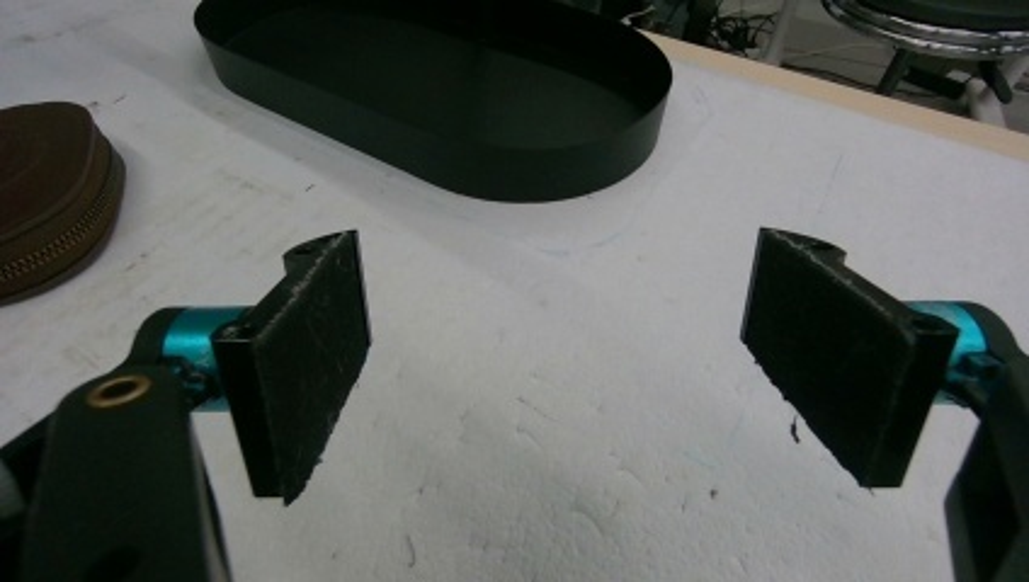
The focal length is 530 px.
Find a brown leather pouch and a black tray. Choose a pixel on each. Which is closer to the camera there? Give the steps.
Brown leather pouch: at (61, 166), depth ≈ 21.3 cm
Black tray: at (498, 93), depth ≈ 30.4 cm
Compare the depths: 21.3 < 30.4
Answer: brown leather pouch
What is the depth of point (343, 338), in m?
0.100
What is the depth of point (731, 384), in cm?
17.7
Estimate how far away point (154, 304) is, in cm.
19.8
